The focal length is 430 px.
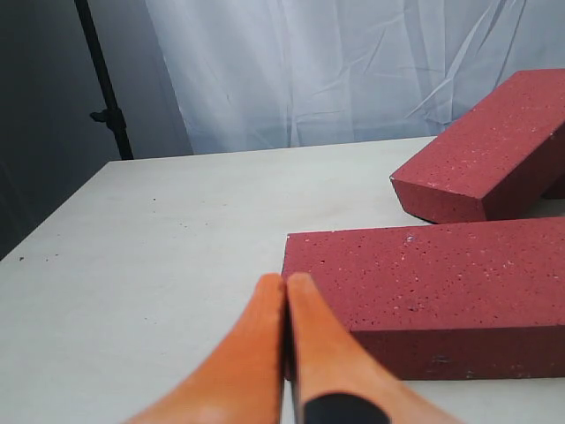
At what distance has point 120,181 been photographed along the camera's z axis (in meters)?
0.689

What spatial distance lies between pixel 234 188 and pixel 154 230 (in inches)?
5.03

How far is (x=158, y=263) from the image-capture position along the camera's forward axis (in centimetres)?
48.4

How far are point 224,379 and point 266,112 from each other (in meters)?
0.695

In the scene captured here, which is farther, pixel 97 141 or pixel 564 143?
pixel 97 141

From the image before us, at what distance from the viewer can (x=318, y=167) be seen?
636 millimetres

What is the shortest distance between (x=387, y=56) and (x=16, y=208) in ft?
2.746

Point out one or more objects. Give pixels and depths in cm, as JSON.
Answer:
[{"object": "dark stand pole", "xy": [107, 88], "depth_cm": 76.1}]

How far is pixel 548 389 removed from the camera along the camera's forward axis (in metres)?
0.298

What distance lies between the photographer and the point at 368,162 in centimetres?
62.9

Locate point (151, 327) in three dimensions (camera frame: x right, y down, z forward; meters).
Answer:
(-0.118, 0.123, 0.399)

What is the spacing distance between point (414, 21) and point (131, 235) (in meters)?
0.497

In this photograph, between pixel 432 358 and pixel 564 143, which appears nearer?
pixel 432 358

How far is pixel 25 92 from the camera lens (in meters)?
0.832

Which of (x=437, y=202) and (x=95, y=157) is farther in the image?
(x=95, y=157)

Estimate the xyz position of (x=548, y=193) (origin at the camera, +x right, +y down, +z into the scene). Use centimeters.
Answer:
(29.2, 0.2, 48.0)

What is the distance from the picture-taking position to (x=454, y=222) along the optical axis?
42.1 cm

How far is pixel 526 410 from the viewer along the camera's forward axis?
0.943 ft
